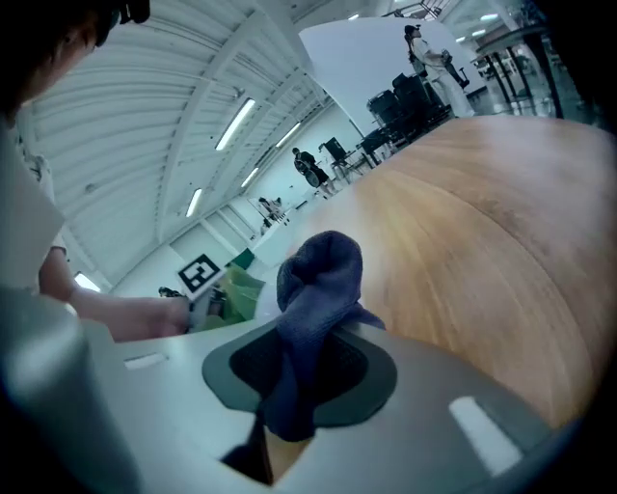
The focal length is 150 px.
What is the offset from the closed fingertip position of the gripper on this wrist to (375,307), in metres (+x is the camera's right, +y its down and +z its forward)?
(0.098, 0.032, 0.067)

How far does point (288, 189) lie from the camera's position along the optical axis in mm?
5734

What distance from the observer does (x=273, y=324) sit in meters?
0.088

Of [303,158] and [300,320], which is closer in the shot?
[300,320]

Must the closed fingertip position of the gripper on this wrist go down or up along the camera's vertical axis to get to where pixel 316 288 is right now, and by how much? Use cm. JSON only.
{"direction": "up", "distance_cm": 2.5}

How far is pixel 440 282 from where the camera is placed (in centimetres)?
13.2

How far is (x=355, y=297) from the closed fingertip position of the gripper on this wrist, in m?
0.046

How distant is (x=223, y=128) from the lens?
2352mm

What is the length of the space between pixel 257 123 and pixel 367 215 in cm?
398.4

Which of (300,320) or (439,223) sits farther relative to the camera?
(439,223)

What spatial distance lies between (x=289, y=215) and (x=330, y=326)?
12.351ft

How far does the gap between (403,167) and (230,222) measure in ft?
22.123

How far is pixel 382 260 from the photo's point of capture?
228mm

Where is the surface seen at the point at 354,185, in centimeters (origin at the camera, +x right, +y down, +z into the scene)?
(23.6, -28.4, 67.4)

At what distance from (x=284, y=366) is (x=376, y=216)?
35.0 cm

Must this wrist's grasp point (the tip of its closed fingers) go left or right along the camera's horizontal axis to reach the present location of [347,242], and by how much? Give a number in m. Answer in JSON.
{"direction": "right", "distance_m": 0.033}

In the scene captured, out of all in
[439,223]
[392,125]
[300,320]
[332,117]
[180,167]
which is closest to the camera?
[300,320]

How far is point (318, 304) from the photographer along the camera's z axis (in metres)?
0.087

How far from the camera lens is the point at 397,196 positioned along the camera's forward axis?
13.03 inches

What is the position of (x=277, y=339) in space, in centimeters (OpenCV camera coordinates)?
(-2.0, 6.5, 8.8)

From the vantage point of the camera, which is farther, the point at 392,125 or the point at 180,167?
the point at 180,167

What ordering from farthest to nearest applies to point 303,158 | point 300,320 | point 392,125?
point 303,158 → point 392,125 → point 300,320

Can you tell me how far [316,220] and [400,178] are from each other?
15.26 inches

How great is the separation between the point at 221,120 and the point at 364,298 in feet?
11.597

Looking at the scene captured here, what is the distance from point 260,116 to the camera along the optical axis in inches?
107.06

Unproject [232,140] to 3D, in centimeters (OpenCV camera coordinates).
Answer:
(-188.5, -264.0, 305.5)

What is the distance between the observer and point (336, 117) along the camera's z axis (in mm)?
4225
